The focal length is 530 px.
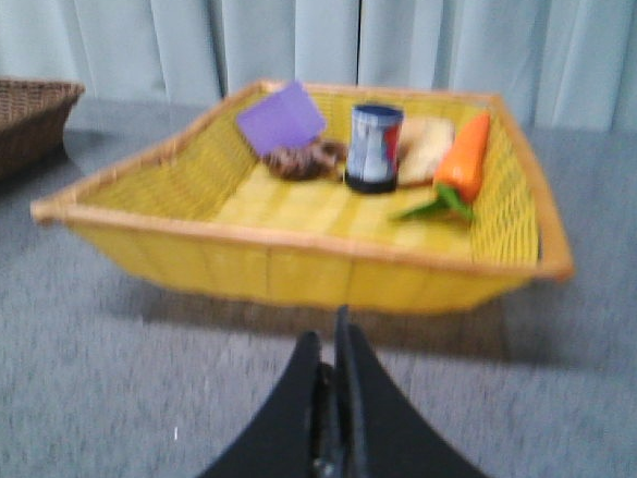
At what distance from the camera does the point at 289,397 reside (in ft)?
0.28

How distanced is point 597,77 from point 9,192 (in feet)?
2.25

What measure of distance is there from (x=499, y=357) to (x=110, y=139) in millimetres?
522

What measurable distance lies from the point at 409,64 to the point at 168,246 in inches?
21.06

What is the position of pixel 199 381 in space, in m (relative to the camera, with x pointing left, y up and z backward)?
(0.066, -0.079, -0.301)

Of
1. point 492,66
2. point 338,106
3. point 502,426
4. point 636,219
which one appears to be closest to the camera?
point 502,426

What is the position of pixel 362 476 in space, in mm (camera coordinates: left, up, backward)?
(-5, -29, -66)

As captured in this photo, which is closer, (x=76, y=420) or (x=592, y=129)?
(x=76, y=420)

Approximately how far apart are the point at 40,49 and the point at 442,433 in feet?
2.68

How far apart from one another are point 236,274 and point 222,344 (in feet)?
0.16

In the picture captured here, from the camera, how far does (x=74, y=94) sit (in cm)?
58.0

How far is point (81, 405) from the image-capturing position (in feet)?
0.94

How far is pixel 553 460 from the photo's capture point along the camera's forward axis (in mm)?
258

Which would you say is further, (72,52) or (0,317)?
(72,52)

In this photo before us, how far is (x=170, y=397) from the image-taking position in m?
0.29

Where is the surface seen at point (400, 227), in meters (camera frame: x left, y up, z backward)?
(-0.068, 0.010, -0.443)

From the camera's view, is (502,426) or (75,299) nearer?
(502,426)

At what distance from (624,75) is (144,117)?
0.63 m

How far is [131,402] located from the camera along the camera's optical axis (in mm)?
288

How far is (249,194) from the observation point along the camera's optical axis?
0.50 meters

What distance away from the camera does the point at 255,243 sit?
27.7 cm

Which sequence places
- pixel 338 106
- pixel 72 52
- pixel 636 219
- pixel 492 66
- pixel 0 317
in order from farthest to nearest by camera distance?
pixel 72 52 > pixel 492 66 > pixel 338 106 > pixel 636 219 > pixel 0 317

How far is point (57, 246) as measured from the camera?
427mm
